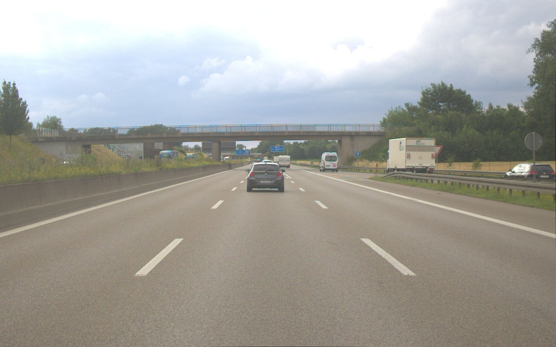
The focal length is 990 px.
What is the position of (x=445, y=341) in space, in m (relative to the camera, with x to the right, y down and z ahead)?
(1.44, 1.46, 8.46)

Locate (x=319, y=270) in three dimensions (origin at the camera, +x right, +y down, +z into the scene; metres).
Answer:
(0.60, 1.39, 13.85)

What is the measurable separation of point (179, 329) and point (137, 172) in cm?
3654

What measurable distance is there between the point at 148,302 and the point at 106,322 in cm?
127

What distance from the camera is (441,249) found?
1734 cm

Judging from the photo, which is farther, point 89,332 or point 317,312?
point 317,312

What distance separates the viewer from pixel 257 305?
34.3ft

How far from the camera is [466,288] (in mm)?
11925

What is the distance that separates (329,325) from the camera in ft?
30.0

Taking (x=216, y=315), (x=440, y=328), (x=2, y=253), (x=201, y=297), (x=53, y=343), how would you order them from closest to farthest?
(x=53, y=343), (x=440, y=328), (x=216, y=315), (x=201, y=297), (x=2, y=253)

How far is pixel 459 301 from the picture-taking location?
10.9 m

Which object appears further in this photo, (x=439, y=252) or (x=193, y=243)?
(x=193, y=243)

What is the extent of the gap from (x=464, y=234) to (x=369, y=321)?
1146cm

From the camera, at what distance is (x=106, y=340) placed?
8268mm

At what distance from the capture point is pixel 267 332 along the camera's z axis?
8888 millimetres

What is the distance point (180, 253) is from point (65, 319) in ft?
21.9

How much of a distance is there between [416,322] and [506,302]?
1870 mm

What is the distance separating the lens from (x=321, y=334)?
28.5 ft

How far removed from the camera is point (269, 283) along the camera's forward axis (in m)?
12.3

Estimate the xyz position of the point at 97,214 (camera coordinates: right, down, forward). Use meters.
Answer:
(-4.97, 1.23, 27.61)

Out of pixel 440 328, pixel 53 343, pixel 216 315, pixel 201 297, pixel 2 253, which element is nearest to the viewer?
pixel 53 343

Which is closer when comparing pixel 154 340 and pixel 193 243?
pixel 154 340

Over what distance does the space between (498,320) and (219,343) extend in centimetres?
293
